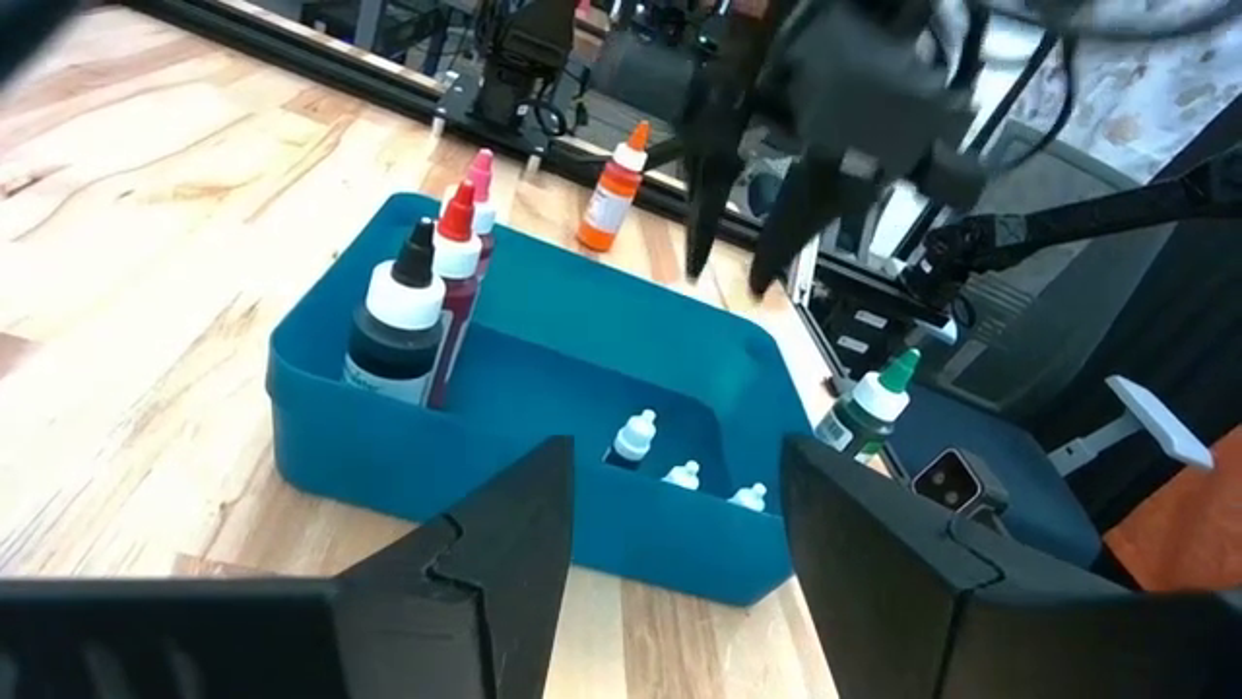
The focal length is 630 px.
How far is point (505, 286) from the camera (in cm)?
40.1
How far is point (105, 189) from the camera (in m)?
0.366
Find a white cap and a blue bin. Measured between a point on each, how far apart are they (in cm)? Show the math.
White cap: at (402, 307), depth ≈ 23.3 cm
Blue bin: at (592, 348), depth ≈ 42.7 cm
Difference in the image plane ≈ 6.2 cm
Depth difference = 42.7 − 23.3 = 19.4 cm
Straight-line distance = √(difference in the image plane² + depth difference²) = √(6.2² + 19.4²) = 20.4 cm
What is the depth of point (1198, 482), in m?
1.492
